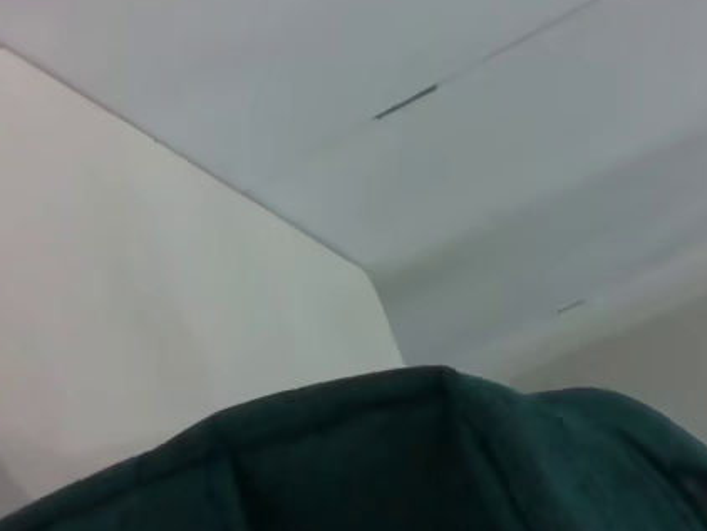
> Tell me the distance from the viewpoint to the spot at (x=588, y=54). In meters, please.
0.633m
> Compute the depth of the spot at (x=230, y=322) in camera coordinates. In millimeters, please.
552mm
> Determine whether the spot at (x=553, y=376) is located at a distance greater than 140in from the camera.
nope
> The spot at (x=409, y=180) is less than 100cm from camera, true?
yep
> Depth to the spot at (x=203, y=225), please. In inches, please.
22.9in
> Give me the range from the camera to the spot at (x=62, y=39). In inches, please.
18.3in
